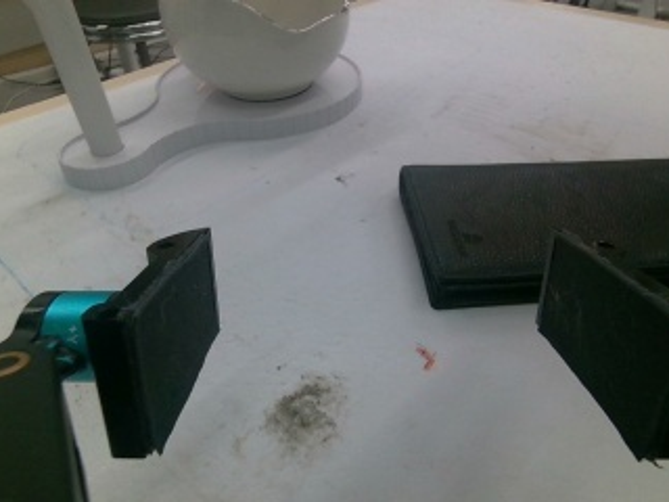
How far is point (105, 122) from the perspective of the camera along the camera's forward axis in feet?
0.92

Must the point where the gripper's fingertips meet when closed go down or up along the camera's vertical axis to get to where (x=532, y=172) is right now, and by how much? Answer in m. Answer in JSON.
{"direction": "up", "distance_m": 0.053}

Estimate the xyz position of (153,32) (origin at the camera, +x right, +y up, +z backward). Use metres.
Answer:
(-0.400, 0.484, -1.003)

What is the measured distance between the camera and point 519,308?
0.21 m

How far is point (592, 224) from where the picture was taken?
0.22m

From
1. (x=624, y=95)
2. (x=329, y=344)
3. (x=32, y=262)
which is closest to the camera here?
(x=329, y=344)

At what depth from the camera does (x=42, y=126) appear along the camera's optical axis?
351mm

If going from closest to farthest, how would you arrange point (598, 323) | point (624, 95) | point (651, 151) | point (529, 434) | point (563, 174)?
point (598, 323)
point (529, 434)
point (563, 174)
point (651, 151)
point (624, 95)

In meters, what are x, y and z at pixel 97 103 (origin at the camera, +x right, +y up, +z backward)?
(-0.142, 0.088, -0.271)

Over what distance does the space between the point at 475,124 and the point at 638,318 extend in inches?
11.77

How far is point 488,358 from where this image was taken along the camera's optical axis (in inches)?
7.41

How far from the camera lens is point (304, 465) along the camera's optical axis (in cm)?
15.6

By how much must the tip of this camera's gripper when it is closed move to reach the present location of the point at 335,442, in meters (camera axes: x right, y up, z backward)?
(-0.010, -0.061, -0.048)

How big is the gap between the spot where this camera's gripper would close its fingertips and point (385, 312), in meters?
0.10

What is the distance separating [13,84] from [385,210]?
2326mm

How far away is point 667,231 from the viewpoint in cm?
22.0

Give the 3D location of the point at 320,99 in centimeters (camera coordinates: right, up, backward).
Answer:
(-1.0, 11.7, -35.0)

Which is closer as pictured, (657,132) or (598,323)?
(598,323)

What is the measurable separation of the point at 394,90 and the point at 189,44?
0.578ft

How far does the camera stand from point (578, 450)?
159 mm

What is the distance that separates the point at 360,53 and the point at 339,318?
1.175ft

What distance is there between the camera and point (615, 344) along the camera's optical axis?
3.16 inches

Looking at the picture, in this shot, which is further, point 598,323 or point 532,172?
point 532,172

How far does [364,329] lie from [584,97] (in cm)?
32.1

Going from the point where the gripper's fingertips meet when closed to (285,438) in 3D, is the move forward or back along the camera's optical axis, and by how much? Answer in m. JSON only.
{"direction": "forward", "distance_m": 0.050}

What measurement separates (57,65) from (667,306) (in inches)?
11.80

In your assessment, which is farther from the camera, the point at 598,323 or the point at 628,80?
the point at 628,80
